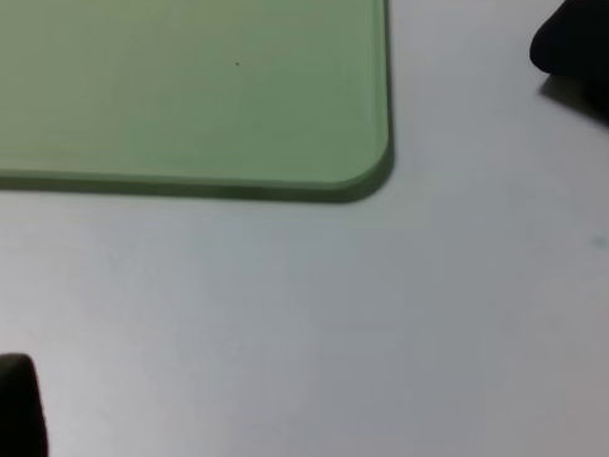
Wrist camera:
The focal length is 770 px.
Along the camera's viewing axis, pixel (163,1) is 0.464 metres out.
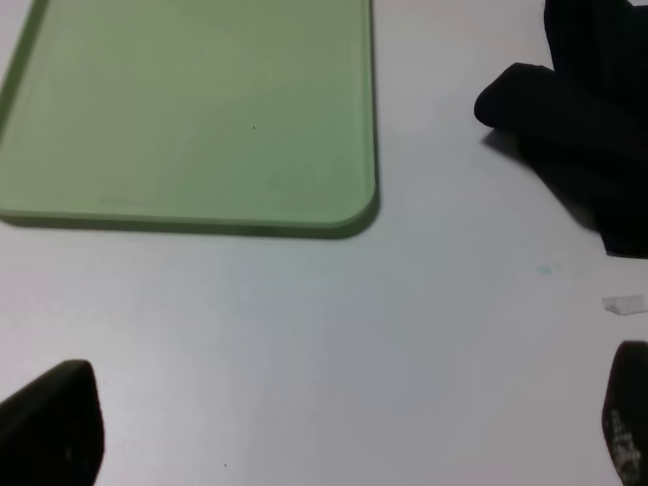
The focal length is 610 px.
Along the camera's viewing axis, pixel (596,147) is 0.396 metres out.
